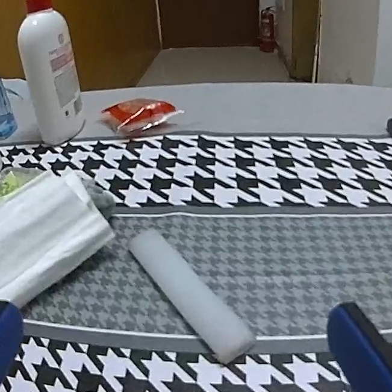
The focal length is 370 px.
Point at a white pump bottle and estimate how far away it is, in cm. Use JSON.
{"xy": [49, 70], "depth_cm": 34.7}
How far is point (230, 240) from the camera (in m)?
0.248
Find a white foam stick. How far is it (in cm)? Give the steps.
Location: (191, 297)
Opposite edges: (174, 308), (204, 282)
Span in pixels = sqrt((204 - 174)^2 + (308 - 282)^2) = 40 px
Physical span: about 2.2 cm
Depth = focal length * physical span / span in pixels = 370 * 2.2 / 40 = 20.4 cm
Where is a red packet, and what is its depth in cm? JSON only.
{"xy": [140, 113], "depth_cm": 37.7}
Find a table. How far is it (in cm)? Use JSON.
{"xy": [233, 102], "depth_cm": 44.1}
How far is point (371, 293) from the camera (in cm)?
19.6
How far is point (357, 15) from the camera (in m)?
1.203
